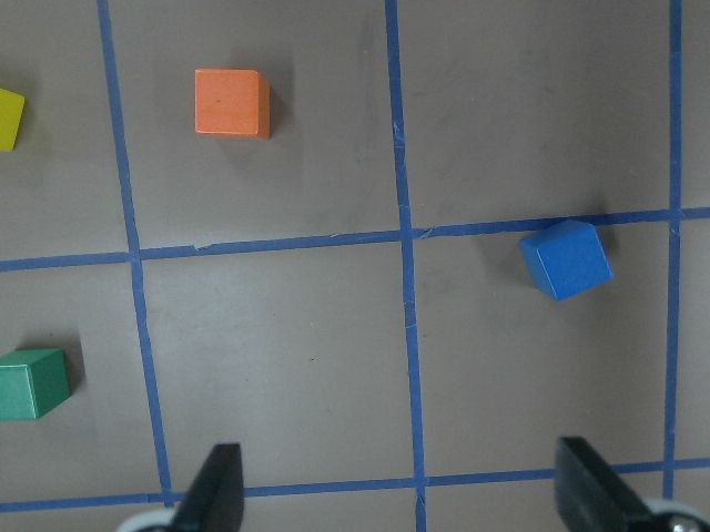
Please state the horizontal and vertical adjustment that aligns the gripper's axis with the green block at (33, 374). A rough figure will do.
290 mm left, 60 mm down

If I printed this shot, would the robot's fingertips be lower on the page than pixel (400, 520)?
Nope

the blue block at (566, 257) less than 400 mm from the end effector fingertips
Yep

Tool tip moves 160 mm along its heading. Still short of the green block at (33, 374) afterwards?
Yep

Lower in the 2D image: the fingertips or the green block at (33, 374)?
The fingertips

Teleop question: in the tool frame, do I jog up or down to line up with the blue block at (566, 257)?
Up

